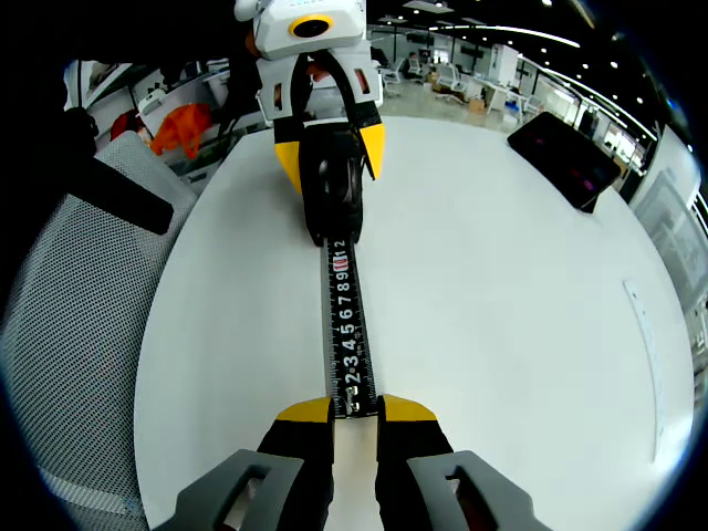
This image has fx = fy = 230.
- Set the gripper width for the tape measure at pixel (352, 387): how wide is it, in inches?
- That'd be about 1.0 inches.
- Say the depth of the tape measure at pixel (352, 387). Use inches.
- That's 4.6 inches.
